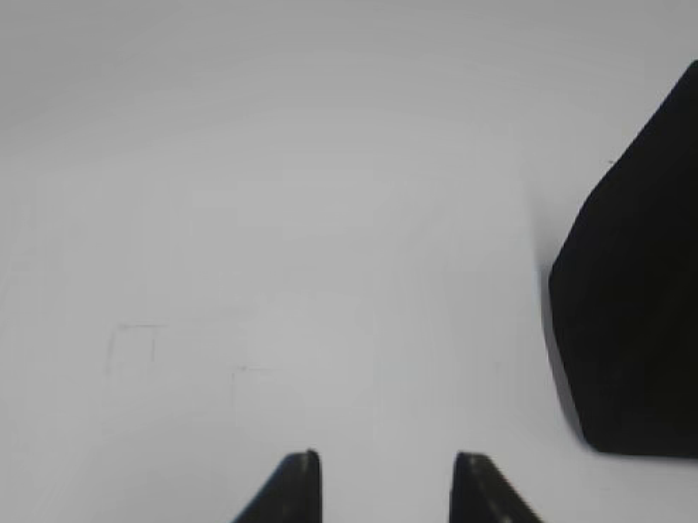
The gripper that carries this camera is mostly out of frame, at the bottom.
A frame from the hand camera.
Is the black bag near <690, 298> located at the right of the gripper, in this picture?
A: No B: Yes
B: Yes
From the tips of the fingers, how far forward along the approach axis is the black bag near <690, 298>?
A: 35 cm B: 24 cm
B: 24 cm
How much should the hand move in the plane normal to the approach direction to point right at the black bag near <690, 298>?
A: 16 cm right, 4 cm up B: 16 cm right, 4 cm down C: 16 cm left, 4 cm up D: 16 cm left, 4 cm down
B: 16 cm right, 4 cm down
